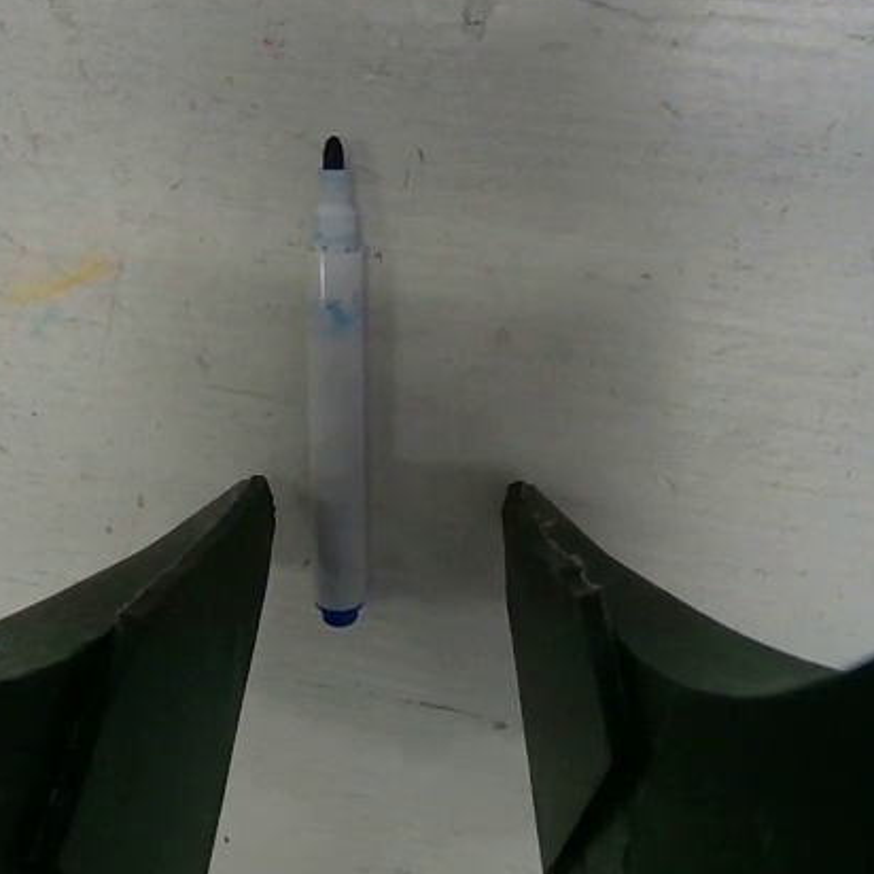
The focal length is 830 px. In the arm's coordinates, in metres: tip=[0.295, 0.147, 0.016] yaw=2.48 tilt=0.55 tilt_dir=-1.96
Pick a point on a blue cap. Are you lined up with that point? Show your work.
Blue cap: pixel (338, 620)
Going straight down, the gripper lands at: (389, 494)
Offset right in the image: about -0.010 m
Offset up in the image: about -0.028 m
Image right, in the arm's axes = (cos(yaw), sin(yaw)) = (cos(2.48), sin(2.48)) = (-0.789, 0.614)
Image up, in the arm's axes = (-sin(yaw), cos(yaw)) = (-0.614, -0.789)
Move = offset right * image right + offset up * image up = -0.010 * (-0.789, 0.614) + (-0.028) * (-0.614, -0.789) = (0.025, 0.016) m
Goal = tip + move = (0.295, 0.147) + (0.025, 0.016) = (0.320, 0.163) m
Distance to move = sqrt(0.025^2 + 0.016^2) = 0.030 m
Lined up (within 0.02 m)? 0.030 >= 0.02, so no
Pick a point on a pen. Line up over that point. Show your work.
Pen: pixel (338, 414)
Going straight down, the gripper lands at: (389, 494)
Offset right in the image: about -0.008 m
Offset up in the image: about 0.015 m
Image right, in the arm's axes = (cos(yaw), sin(yaw)) = (cos(2.48), sin(2.48)) = (-0.789, 0.614)
Image up, in the arm's axes = (-sin(yaw), cos(yaw)) = (-0.614, -0.789)
Move = offset right * image right + offset up * image up = -0.008 * (-0.789, 0.614) + 0.015 * (-0.614, -0.789) = (-0.003, -0.017) m
Goal = tip + move = (0.295, 0.147) + (-0.003, -0.017) = (0.292, 0.130) m
Distance to move = sqrt((-0.003)^2 + (-0.017)^2) = 0.017 m
Already lined up (within 0.02 m)? 0.017 < 0.02, so yes
